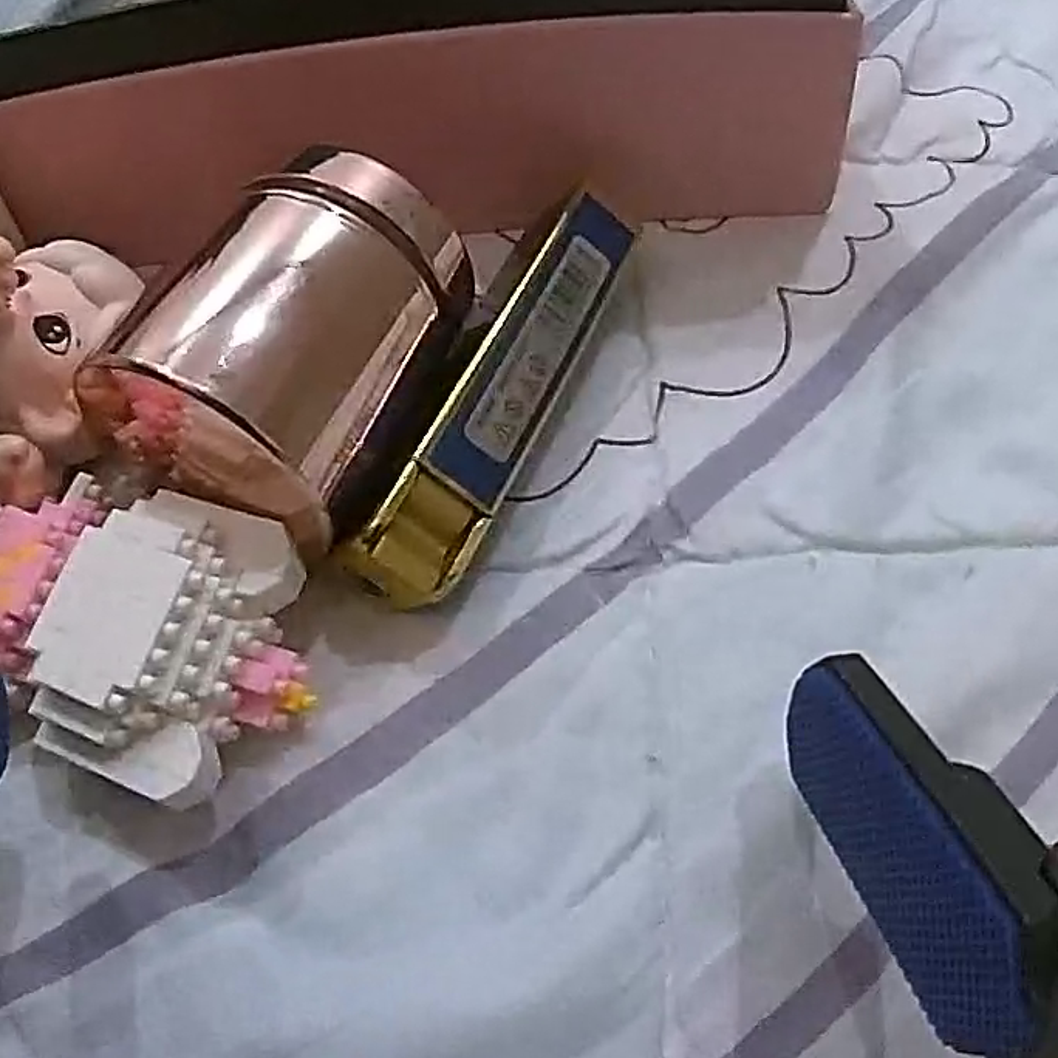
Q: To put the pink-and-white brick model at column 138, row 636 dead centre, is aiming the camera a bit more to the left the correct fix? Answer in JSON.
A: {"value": "yes"}
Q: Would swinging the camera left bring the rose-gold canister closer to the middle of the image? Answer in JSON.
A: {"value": "yes"}
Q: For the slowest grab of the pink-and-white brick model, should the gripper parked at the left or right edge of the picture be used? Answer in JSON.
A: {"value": "right"}
